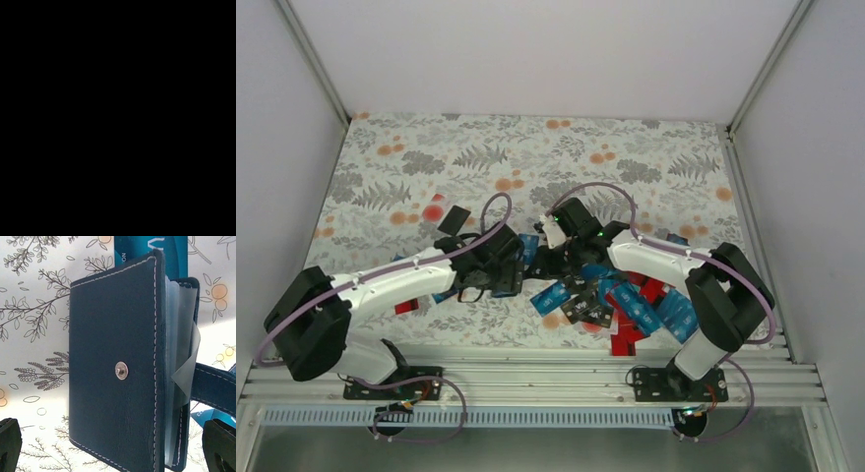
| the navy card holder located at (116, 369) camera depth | 0.106 m |
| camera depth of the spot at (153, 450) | 0.093 m |
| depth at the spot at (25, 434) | 0.148 m |
